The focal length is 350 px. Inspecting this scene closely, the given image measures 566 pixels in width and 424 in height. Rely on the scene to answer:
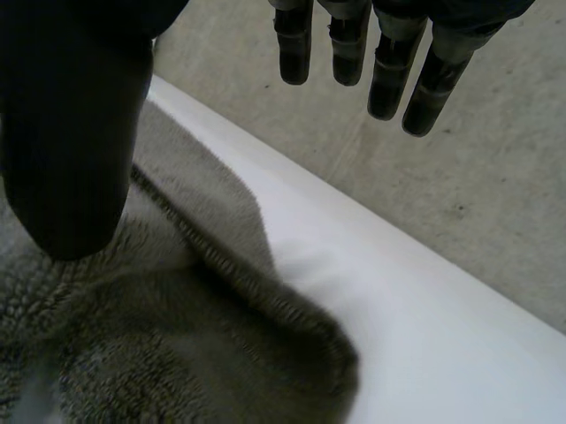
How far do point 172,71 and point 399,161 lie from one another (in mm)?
589

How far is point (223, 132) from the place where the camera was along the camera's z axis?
64.3 centimetres

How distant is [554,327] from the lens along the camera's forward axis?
0.46 m

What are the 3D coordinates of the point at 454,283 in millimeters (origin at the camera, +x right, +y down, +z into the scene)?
(230, 98, 458)

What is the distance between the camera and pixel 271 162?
0.60 m

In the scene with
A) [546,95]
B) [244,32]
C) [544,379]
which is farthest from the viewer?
[244,32]

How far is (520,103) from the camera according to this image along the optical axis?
0.47m

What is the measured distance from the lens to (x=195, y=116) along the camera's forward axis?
0.66 metres

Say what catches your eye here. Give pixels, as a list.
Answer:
- towel (178,354)

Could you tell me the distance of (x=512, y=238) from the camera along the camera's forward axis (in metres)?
0.48

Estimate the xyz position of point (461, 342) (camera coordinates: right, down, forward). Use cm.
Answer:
(18.0, 13.3, 34.4)

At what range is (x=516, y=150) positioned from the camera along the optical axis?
1.564 feet

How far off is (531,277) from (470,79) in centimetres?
29.2

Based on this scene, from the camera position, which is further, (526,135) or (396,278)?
(526,135)

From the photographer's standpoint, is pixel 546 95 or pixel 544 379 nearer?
pixel 544 379

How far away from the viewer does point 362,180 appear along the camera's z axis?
1.965ft

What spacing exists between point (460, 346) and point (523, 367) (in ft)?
0.27

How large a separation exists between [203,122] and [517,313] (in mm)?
577
